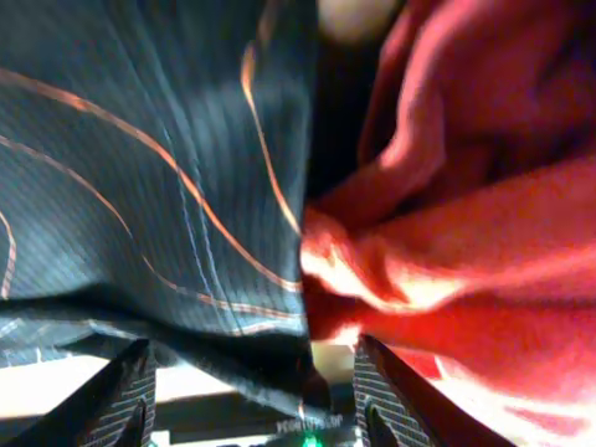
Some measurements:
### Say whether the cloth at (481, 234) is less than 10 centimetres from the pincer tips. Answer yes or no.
yes

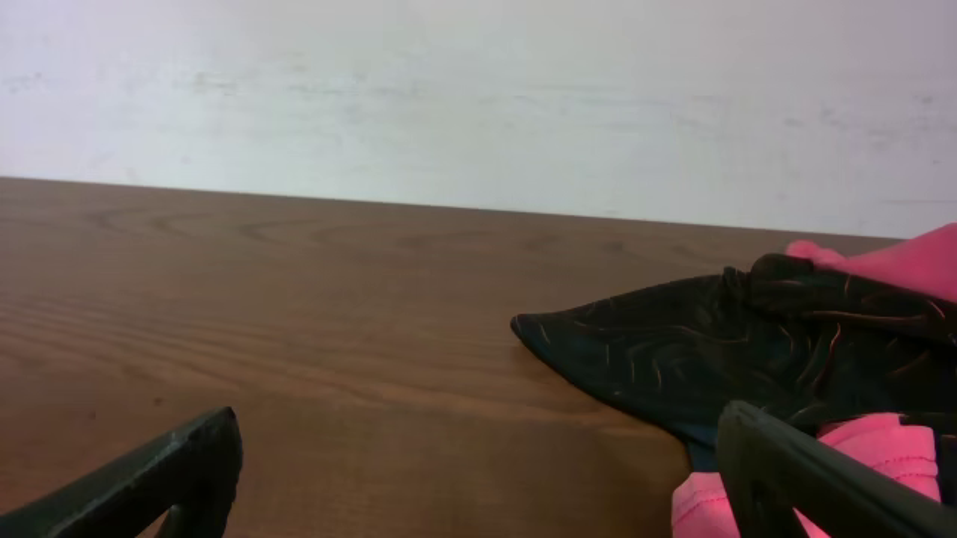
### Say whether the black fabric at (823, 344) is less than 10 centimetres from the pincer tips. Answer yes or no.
no

